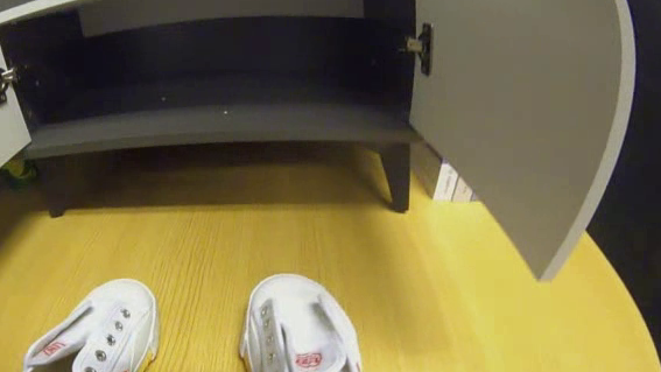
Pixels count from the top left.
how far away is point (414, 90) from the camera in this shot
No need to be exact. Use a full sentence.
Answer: From where the picture was taken, point (414, 90) is about 40 centimetres away.
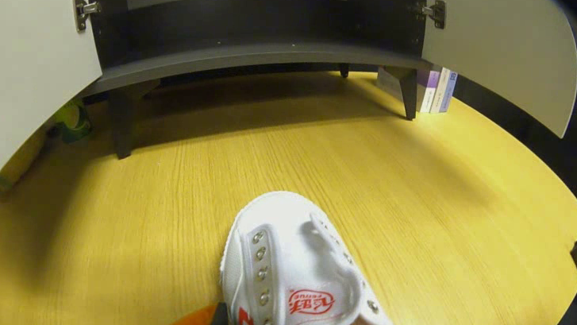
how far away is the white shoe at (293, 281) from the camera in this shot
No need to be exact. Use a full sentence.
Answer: From where the picture was taken, the white shoe at (293, 281) is about 12 centimetres away.
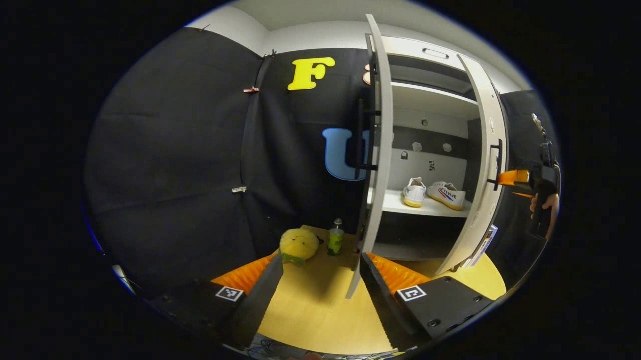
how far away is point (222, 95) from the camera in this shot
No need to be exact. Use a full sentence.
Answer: From where the picture was taken, point (222, 95) is about 61 centimetres away.
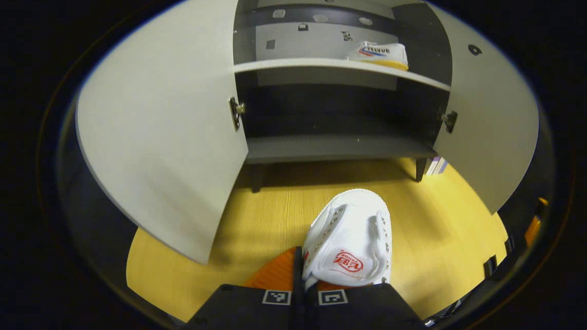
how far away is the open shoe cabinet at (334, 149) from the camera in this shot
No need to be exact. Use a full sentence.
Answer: From where the picture was taken, the open shoe cabinet at (334, 149) is about 31 centimetres away.
